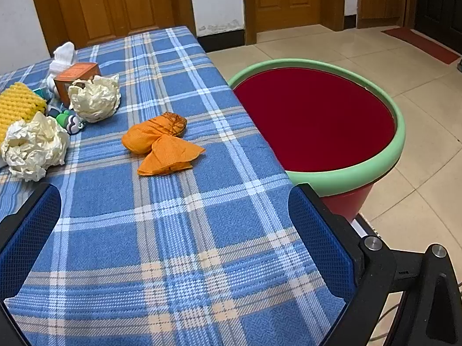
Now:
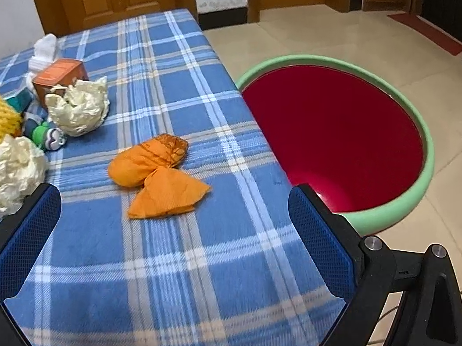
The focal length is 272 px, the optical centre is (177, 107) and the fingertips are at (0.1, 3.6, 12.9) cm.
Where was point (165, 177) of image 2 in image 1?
[168, 142]
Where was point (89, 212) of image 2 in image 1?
[104, 176]
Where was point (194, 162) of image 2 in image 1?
[191, 136]
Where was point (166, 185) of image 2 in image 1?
[169, 148]
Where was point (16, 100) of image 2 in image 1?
[40, 93]
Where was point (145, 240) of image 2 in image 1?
[152, 191]
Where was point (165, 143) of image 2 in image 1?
[168, 118]
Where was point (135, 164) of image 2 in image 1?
[144, 133]
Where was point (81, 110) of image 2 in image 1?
[99, 97]
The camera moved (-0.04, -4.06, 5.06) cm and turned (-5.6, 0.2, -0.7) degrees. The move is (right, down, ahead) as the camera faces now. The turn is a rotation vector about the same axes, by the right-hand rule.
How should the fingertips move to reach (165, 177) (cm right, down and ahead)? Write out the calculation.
In image 1: (168, 142)
Lens distortion: small
Corrected for the turn = (168, 142) rotated by (5.6, -0.2, 0.7) degrees = (167, 115)
Shift in y = 115 - 177 = -62 px
Pixels from centre = 115 - 107 = 8 px
Depth = (focal length × move down - pixels from centre × move ahead) / shift = (272 × (-4.06) - 8 × 5.06) / (-62) = (-1104.32 - 40.48) / (-62) = -1144.8 / (-62) = 18.5 cm
Right of the camera = (x - centre x) × depth / focal length = (165 - 177) × 18.5 / 272 = -0.8 cm
Down from the camera = (y - centre y) × depth / focal length = (177 - 107) × 18.5 / 272 = 4.8 cm
Offset = (right, down, depth) - fingertips = (-0.8, 4.8, 18.5) - (0.1, 3.6, 12.9) = (-0.9, 1.2, 5.6) cm
Would the fingertips close on that exact spot? no
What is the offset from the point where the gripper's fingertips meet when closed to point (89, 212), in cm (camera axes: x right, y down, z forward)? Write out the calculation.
In image 1: (104, 176)
Lens distortion: too large to triangulate
Estimated depth ≈ 18.1 cm
Right of the camera ≈ -6.4 cm
Down from the camera ≈ 7.7 cm
Offset = (right, down, depth) - fingertips = (-6.4, 7.7, 18.1) - (0.1, 3.6, 12.9) = (-6.5, 4.1, 5.2) cm
Would the fingertips close on that exact spot? no
